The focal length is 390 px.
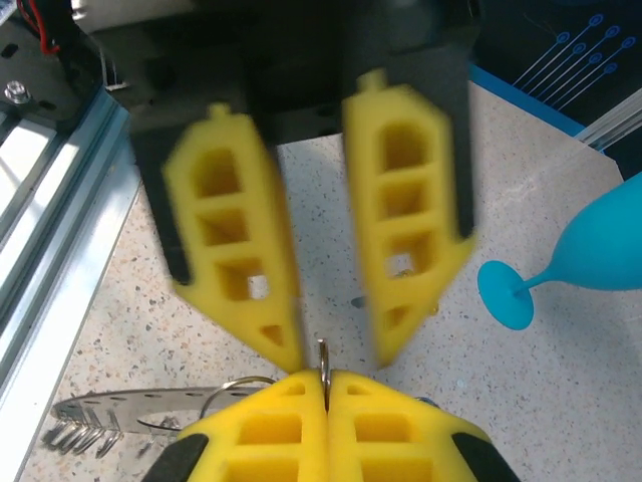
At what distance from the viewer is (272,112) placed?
116 mm

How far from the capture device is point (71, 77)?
28.8 centimetres

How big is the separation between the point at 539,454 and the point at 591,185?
0.460 m

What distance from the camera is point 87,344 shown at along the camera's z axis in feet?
0.730

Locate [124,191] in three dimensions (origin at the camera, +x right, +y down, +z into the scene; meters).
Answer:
(-0.141, -0.038, 0.278)

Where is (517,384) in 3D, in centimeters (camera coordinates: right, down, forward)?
(17.6, 12.6, 35.3)

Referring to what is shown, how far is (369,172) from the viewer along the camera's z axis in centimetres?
8.4

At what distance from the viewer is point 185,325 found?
0.251m

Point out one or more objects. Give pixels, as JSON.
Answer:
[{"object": "thin metal strip", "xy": [323, 359]}]

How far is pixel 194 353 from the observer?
24.6cm

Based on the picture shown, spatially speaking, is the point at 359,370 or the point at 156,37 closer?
the point at 156,37

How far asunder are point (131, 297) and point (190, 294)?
180 mm

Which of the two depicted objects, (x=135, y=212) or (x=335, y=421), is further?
(x=135, y=212)

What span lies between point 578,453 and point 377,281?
1.250 ft

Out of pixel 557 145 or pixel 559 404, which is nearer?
pixel 559 404

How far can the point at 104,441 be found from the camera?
0.206m

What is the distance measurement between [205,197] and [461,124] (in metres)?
0.058

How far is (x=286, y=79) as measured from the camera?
0.102 m
